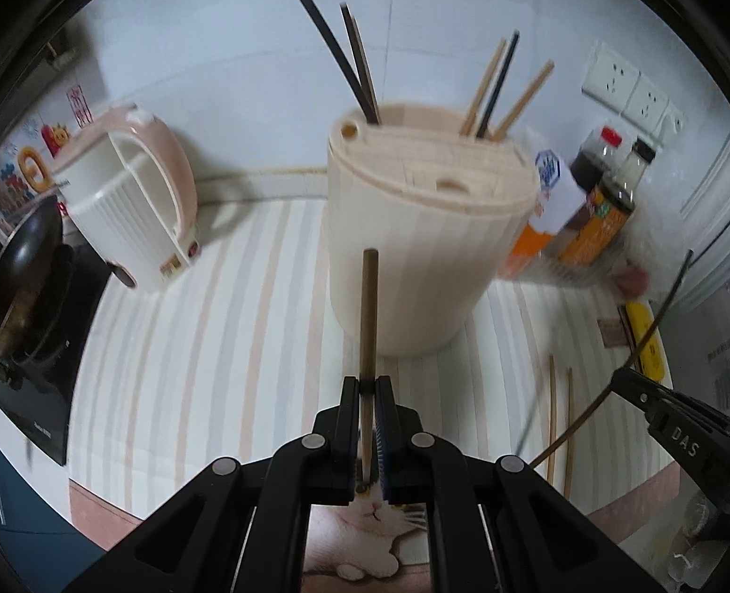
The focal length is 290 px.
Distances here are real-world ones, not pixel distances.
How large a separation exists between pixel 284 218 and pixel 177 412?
0.283m

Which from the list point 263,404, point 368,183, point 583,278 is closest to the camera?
point 368,183

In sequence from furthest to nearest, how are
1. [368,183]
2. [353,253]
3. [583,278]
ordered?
[583,278] > [353,253] > [368,183]

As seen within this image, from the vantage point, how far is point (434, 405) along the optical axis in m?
0.263

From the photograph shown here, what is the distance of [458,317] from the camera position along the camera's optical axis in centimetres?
23.6

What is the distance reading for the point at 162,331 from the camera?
0.282 meters

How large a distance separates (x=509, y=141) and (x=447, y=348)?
21.1 centimetres

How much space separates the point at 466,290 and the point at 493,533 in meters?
0.160

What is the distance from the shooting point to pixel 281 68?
24.4 cm

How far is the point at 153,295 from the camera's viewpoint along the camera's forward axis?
307 millimetres

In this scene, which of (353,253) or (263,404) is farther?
(263,404)

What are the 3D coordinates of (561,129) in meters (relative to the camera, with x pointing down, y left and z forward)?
(-0.241, -0.277, 0.286)

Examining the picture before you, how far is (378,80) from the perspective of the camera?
0.869ft

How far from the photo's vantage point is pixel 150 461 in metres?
0.203

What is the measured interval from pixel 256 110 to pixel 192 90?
95 millimetres

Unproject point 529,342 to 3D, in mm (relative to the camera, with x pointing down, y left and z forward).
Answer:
(54, -196, 300)

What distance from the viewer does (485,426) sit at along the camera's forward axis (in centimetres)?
25.2

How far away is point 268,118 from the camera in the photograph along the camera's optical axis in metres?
0.301

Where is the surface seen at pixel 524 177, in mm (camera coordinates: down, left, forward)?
(-73, -96, 144)

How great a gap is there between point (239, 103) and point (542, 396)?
50.5 cm

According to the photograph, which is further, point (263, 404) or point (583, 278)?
point (583, 278)

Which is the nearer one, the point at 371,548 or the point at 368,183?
the point at 368,183

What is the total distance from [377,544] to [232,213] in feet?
1.480
